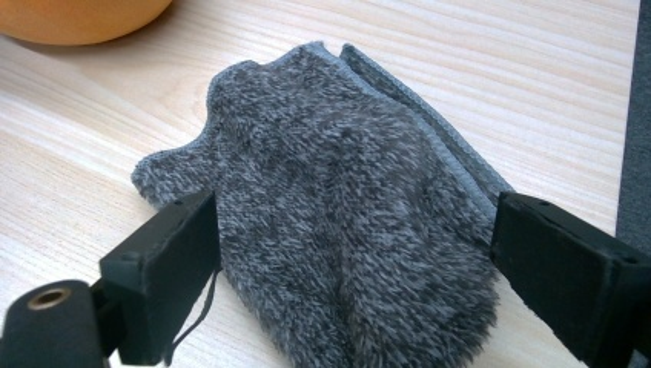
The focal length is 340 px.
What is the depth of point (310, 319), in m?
0.129
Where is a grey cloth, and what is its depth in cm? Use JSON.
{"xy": [346, 223], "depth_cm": 12.6}
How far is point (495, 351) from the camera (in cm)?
13.7
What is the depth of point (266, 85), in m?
0.157
